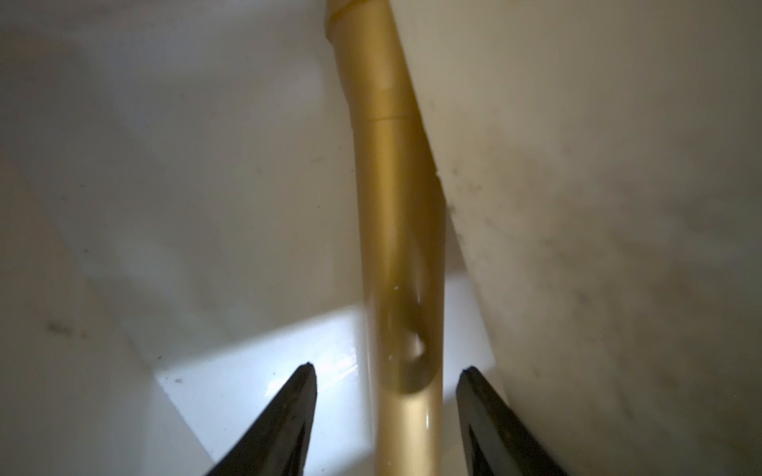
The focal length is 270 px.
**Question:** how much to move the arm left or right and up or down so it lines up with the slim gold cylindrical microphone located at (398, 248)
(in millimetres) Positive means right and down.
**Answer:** (5, -44)

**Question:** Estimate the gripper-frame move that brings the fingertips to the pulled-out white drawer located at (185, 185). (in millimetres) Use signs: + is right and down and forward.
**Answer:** (-82, -54, 44)

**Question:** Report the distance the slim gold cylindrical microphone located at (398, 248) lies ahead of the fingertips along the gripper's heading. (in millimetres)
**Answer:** 14

